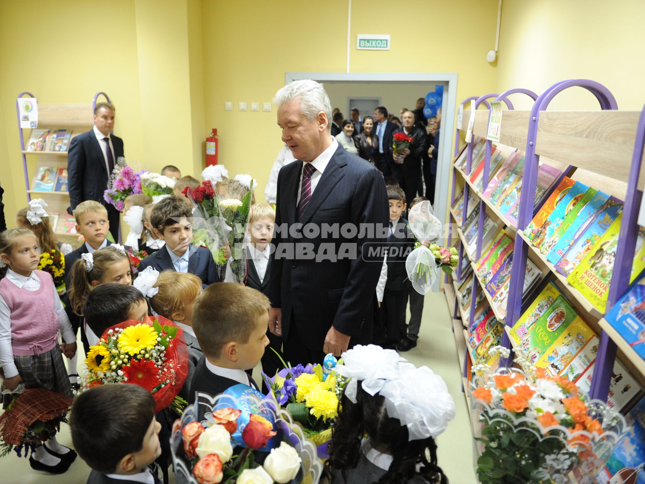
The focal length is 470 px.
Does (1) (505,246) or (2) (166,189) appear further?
(2) (166,189)

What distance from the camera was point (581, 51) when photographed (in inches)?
114

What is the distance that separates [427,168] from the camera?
681 centimetres

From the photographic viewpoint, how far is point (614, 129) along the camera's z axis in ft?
4.04

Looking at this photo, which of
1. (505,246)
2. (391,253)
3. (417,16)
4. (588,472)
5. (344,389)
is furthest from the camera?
(417,16)

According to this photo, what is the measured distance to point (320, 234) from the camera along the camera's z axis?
2.03 metres

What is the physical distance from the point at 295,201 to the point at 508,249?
1.24 meters

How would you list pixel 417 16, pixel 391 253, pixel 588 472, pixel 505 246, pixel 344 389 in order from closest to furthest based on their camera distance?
pixel 588 472 < pixel 344 389 < pixel 505 246 < pixel 391 253 < pixel 417 16

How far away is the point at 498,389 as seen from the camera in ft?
3.58

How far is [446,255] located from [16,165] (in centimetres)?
557

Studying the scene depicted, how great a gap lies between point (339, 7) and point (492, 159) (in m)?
3.01

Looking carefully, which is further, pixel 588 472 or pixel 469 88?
pixel 469 88

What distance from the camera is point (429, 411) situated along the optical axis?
1.12 m

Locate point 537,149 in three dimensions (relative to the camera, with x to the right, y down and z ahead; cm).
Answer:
(85, -37, 189)

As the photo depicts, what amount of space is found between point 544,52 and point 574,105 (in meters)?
0.77

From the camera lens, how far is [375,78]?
5302 mm

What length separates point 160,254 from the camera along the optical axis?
274cm

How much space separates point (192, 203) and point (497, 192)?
1780 millimetres

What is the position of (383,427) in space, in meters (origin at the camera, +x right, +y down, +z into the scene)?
(0.15, 0.46, 1.19)

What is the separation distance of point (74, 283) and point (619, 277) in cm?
235

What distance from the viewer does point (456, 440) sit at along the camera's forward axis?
108 inches

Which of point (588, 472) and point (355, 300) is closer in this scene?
point (588, 472)

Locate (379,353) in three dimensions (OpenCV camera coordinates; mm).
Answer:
(146, 289, 1225)
